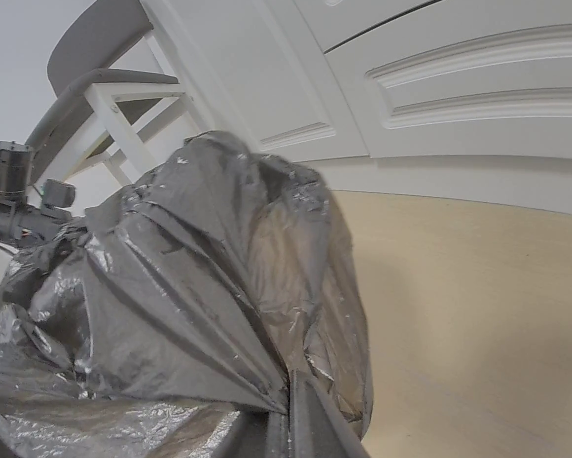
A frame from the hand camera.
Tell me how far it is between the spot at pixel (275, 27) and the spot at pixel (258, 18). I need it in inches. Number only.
1.6
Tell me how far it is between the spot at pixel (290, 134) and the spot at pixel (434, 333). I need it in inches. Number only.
18.4
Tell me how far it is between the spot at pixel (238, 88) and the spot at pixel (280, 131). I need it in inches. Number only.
5.9
